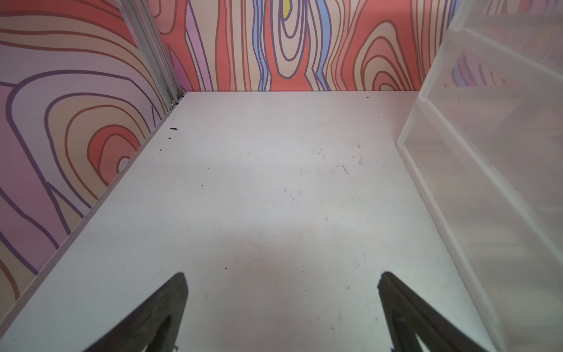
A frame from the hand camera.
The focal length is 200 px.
1. Find how much deeper the surface at (291, 35) is than the surface at (80, 118) in this image. Reply in plain English.
By about 9.9 centimeters.
2. Could you check which is nearer to the camera, the surface at (192, 260) or the surface at (183, 214)? Reply in plain English.
Closer: the surface at (192, 260)
3. Tell which is farther away: the surface at (325, 84) or the surface at (202, 249). Reply in plain English.
The surface at (325, 84) sits farther back.
4. Camera distance of the surface at (111, 220)? Reply in plain English.
About 22.9 centimeters from the camera.
